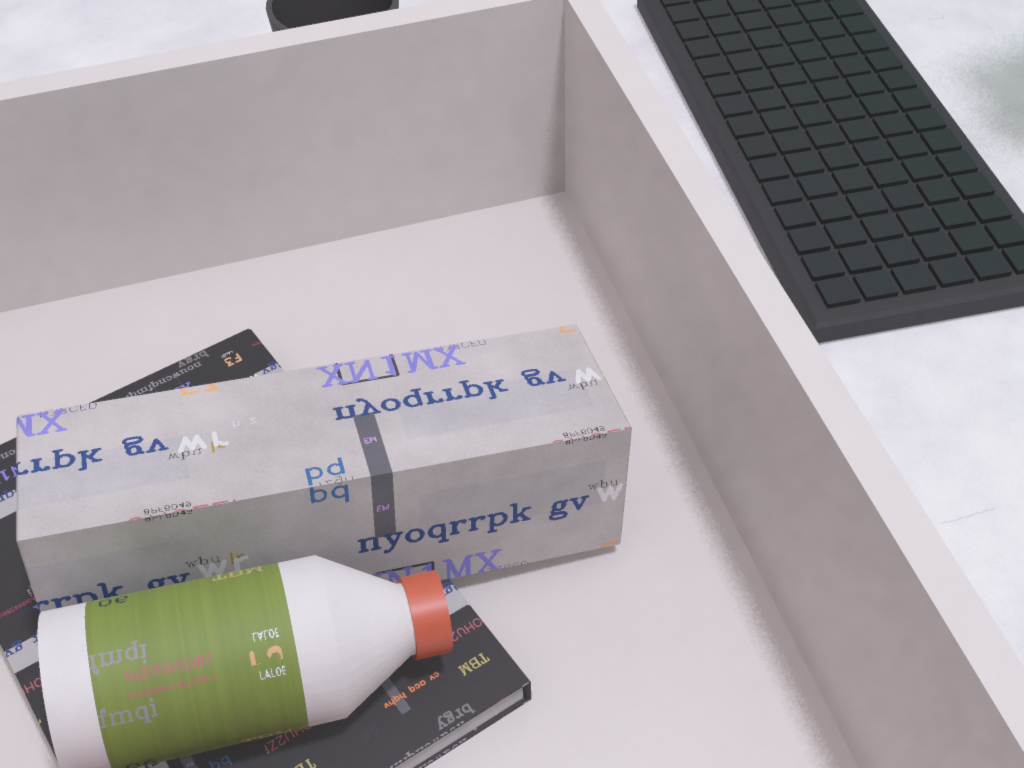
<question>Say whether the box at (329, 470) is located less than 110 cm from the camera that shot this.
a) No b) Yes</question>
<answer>b) Yes</answer>
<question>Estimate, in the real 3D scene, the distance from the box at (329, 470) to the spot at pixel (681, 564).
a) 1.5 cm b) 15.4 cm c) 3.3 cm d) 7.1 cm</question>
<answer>b) 15.4 cm</answer>
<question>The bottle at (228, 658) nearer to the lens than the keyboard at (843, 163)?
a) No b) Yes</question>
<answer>b) Yes</answer>
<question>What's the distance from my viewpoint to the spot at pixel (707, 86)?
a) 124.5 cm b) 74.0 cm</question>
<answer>b) 74.0 cm</answer>
